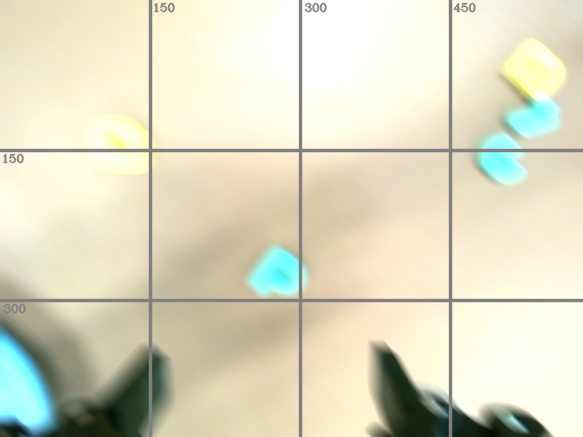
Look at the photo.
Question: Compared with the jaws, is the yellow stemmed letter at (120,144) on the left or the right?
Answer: left

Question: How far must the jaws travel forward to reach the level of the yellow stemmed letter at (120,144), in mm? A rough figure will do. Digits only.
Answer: 52

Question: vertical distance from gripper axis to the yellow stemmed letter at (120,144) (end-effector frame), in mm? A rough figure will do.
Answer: up 104

